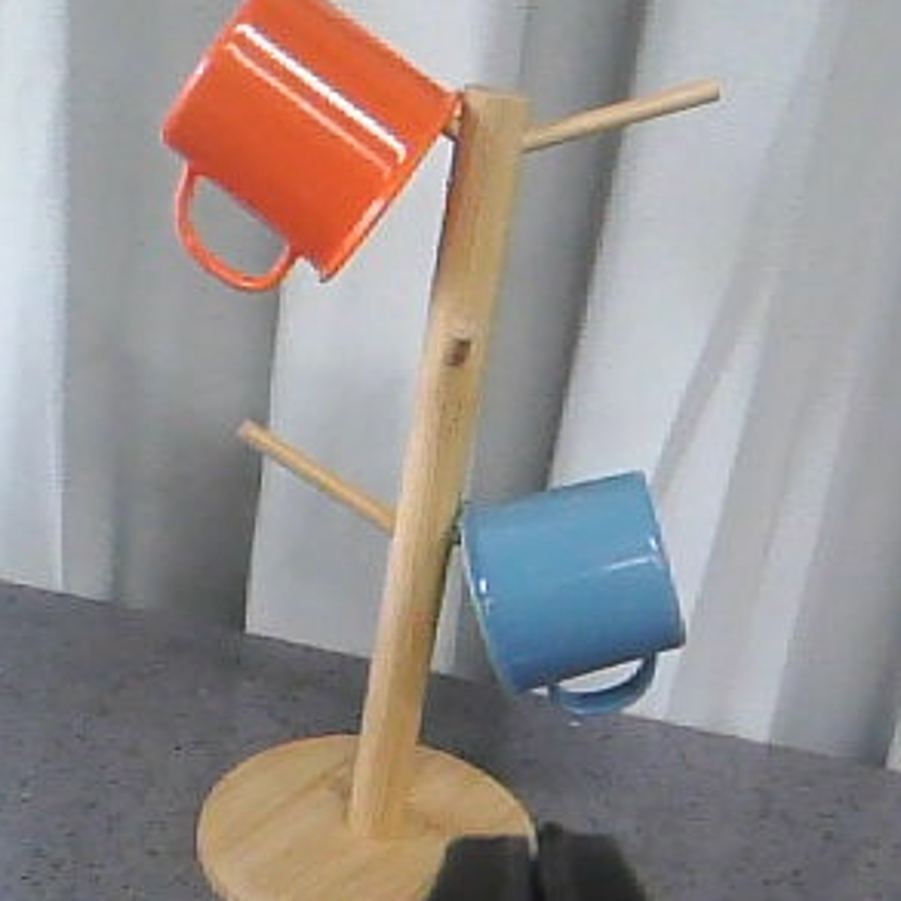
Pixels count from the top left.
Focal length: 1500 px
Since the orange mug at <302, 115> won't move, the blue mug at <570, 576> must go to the left in the image to meet it.
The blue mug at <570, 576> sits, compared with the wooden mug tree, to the right in the photo.
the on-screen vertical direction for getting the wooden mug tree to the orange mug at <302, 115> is up
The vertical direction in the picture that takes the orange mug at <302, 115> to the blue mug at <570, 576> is down.
